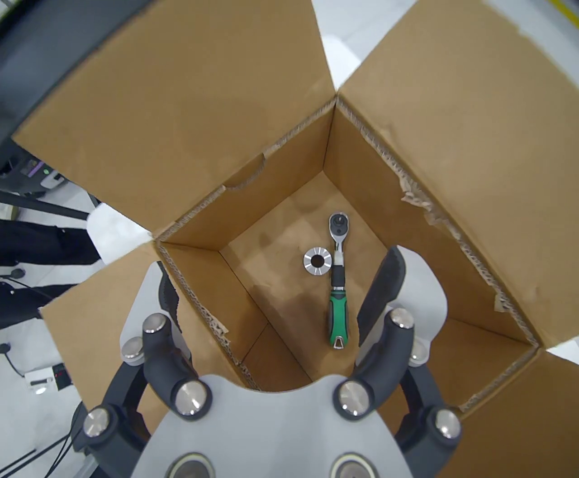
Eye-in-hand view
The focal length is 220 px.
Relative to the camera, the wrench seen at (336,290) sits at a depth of 32.1 centimetres.
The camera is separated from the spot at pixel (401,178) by 19.5 centimetres.
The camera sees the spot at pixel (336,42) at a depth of 38.5 centimetres.
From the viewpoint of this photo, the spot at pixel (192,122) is 17.7 centimetres away.
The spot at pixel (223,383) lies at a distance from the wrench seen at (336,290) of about 27.9 centimetres.
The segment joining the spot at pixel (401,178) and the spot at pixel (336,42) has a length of 37.1 centimetres.
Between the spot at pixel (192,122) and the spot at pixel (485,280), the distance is 28.7 centimetres.
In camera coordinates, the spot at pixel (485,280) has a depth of 18.5 centimetres.
